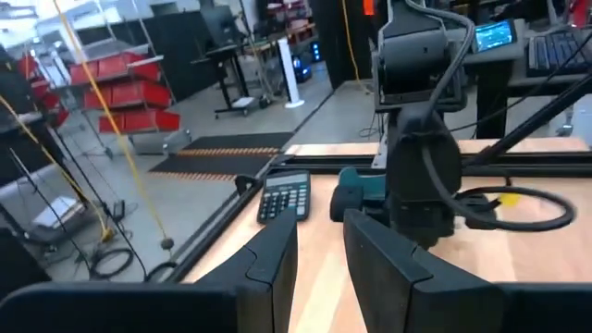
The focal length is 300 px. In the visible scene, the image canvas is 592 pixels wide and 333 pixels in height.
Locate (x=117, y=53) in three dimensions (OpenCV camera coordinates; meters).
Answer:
(-2.116, -1.356, 3.459)

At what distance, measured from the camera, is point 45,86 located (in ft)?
13.308

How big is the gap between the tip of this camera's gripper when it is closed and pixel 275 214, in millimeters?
561

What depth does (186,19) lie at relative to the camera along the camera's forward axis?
5.066 meters

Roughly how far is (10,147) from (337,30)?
4.027m

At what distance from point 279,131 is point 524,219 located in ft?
10.965

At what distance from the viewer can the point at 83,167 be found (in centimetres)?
384.6

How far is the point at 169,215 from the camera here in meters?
2.562

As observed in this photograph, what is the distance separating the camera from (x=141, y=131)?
381.2 centimetres

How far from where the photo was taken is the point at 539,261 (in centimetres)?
43.2

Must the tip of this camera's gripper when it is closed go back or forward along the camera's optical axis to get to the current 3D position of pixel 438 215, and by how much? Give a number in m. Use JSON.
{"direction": "forward", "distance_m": 0.168}

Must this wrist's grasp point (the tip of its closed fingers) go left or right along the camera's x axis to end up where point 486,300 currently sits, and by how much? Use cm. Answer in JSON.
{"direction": "right", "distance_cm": 1.6}

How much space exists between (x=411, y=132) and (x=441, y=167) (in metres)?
0.039

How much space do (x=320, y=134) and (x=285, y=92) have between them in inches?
85.56

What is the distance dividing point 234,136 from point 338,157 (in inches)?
130.83

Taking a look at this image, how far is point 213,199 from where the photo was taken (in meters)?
2.624

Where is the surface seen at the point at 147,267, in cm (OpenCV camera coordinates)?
(-101.8, 66.3, 200.7)

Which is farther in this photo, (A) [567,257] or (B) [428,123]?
(A) [567,257]

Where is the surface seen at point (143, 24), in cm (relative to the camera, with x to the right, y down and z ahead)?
(-220.2, -206.4, 422.5)

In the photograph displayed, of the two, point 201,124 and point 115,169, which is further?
point 201,124

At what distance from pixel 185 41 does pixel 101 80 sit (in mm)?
2007

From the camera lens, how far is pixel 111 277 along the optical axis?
6.607ft

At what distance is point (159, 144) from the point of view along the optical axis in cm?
412.9

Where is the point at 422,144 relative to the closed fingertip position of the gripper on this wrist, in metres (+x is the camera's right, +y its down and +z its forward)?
(0.089, -0.039, 0.130)

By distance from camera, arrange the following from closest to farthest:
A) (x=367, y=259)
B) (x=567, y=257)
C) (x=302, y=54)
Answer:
(x=367, y=259) < (x=567, y=257) < (x=302, y=54)

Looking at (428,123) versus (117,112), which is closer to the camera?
(428,123)

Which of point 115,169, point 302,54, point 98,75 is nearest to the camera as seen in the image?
point 98,75
